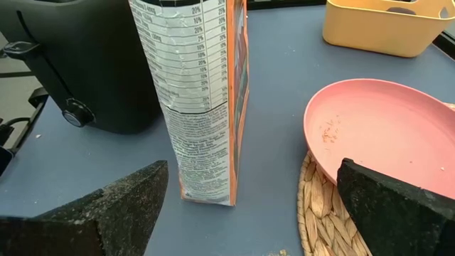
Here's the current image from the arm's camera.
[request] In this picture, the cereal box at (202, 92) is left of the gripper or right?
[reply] left
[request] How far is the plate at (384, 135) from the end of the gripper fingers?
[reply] 0.257 meters
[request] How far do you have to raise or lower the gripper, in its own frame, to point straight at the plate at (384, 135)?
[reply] down 0.052 meters
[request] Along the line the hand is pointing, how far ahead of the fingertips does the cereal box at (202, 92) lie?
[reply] 0.013 meters
